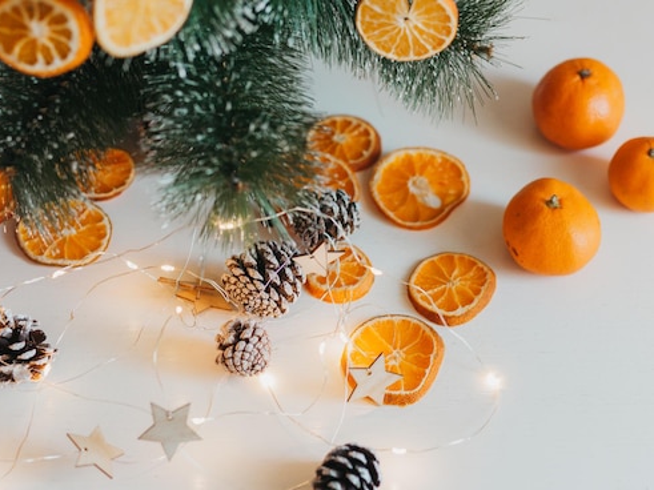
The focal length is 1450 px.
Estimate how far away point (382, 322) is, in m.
0.89
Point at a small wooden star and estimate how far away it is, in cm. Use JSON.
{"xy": [199, 294], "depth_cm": 90.5}
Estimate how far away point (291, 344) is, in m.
0.89
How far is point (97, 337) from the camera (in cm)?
88.8
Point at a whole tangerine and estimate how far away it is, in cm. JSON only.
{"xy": [552, 228], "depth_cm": 90.0}
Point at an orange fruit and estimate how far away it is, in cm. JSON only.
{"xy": [397, 354], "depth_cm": 88.4}
